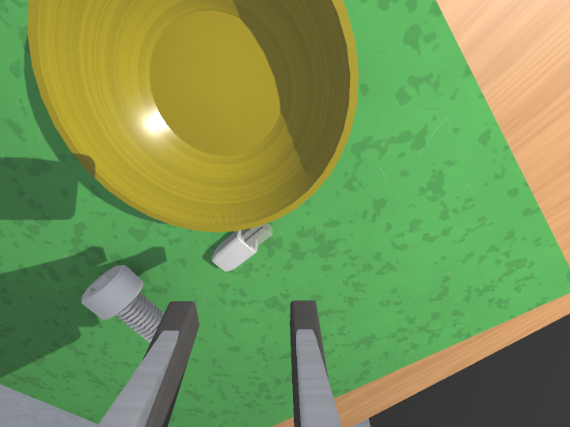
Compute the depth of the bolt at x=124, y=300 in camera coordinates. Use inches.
6.7
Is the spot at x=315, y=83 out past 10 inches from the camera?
no
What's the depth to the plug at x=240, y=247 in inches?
6.6
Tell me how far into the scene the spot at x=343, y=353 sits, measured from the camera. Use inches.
9.3
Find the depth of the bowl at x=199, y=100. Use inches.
5.3
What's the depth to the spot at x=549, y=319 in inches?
8.5
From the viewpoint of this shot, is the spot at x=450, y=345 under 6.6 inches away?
no
